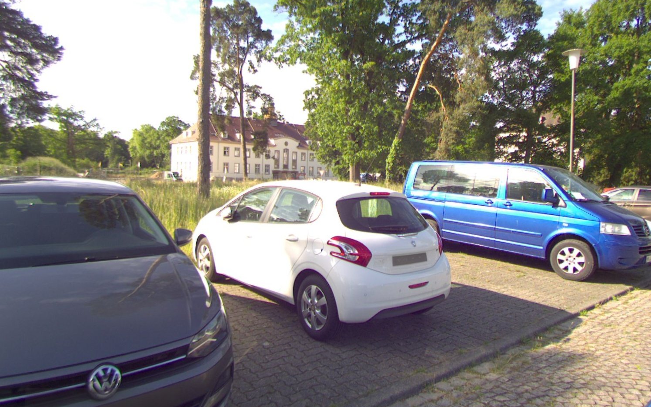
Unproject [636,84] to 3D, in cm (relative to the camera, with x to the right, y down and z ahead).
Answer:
(3261, -1198, 4489)

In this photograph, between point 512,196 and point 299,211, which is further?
point 512,196

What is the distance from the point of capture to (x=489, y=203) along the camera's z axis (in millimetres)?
8443

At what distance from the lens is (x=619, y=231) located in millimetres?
7043

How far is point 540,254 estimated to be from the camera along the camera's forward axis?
7.79m

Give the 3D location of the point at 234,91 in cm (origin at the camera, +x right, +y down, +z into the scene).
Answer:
(-1057, -1248, 4948)

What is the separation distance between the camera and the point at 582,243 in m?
7.18

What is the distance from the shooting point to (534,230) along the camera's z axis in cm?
778

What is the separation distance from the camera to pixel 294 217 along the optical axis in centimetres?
468

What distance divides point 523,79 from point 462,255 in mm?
41445

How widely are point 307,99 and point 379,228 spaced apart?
223 feet

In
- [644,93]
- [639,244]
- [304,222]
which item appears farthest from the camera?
[644,93]

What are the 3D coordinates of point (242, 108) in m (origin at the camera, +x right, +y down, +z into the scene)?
(-9.69, -10.61, 49.72)

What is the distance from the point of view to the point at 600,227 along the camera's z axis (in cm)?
704

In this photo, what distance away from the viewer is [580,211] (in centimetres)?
723

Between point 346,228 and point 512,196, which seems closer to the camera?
point 346,228

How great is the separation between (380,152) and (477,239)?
35152mm

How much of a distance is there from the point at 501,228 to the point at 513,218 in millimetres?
285

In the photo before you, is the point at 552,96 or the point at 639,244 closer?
the point at 639,244

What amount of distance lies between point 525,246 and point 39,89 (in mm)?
43738

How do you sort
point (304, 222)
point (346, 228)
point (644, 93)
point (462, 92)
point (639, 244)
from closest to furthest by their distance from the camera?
point (346, 228), point (304, 222), point (639, 244), point (462, 92), point (644, 93)

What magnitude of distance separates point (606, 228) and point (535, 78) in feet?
146

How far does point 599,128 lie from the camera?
4295 cm
